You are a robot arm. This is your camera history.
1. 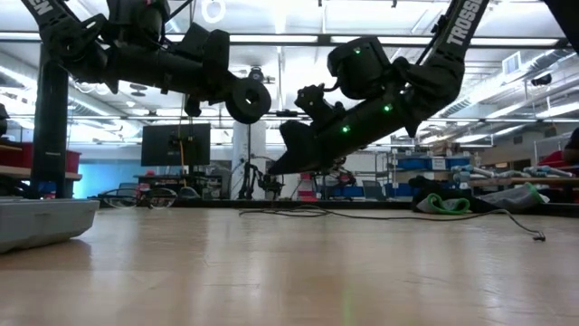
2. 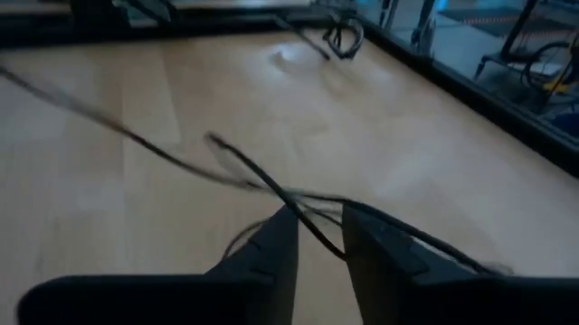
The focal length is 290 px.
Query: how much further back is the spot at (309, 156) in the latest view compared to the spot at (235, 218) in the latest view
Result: About 5.1cm
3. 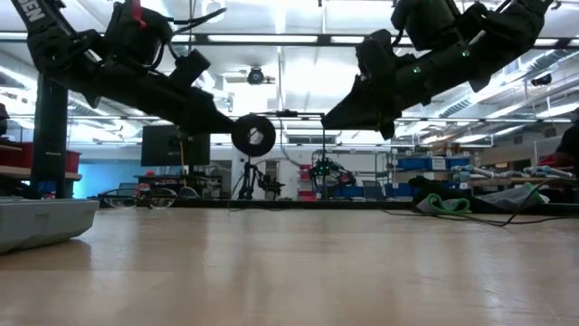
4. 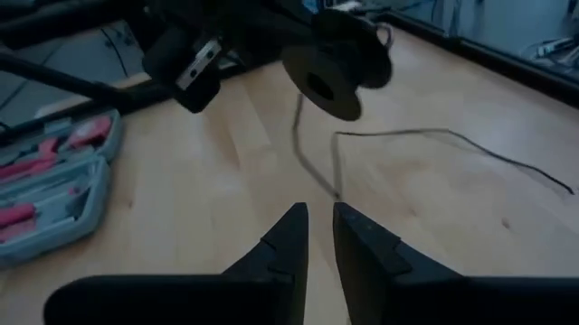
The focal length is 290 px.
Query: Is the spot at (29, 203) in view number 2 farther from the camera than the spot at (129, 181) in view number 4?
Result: No
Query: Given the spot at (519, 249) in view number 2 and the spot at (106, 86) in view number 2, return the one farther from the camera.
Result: The spot at (106, 86) in view number 2
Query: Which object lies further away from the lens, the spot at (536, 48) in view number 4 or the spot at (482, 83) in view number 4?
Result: The spot at (536, 48) in view number 4
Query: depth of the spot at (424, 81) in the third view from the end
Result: About 36.9cm
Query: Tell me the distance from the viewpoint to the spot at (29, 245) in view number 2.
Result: About 16.6cm
